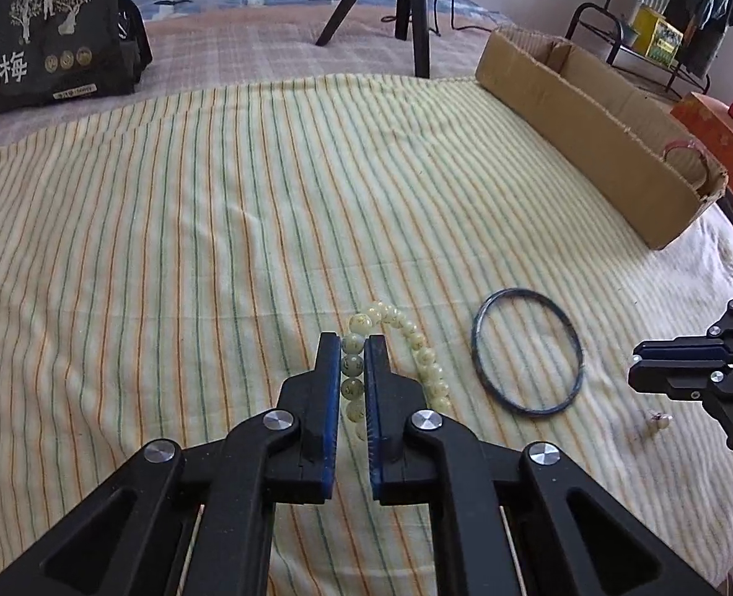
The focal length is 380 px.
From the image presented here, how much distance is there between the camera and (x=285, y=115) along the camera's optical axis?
0.250 m

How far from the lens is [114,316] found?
0.493 feet

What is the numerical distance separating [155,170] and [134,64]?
0.152 metres

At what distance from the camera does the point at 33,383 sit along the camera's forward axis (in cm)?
12.1

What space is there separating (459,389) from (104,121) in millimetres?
301

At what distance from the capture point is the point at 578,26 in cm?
155.7

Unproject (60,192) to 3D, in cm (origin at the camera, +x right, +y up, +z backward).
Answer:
(-19.5, 6.0, -17.9)

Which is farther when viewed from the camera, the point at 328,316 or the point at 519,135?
the point at 519,135

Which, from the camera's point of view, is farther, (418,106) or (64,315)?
(418,106)

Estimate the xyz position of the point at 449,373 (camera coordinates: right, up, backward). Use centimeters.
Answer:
(3.7, -3.5, -16.9)

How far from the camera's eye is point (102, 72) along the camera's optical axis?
0.728 feet

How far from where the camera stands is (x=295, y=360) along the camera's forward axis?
159 mm

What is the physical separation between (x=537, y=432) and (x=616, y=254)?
0.157m

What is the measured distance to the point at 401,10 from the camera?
354mm

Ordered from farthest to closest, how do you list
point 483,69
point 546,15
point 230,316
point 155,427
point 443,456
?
point 546,15 > point 483,69 > point 230,316 > point 155,427 > point 443,456

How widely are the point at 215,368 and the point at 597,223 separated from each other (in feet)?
0.883

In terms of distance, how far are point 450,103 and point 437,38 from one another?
198 millimetres

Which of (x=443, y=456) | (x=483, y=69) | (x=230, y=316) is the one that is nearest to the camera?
(x=443, y=456)

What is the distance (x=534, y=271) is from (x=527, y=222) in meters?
0.040

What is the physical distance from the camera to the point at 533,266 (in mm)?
211

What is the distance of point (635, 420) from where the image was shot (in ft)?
0.547

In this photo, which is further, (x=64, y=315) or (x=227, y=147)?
(x=227, y=147)

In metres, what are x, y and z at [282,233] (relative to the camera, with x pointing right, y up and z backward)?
(-0.044, 0.033, -0.193)
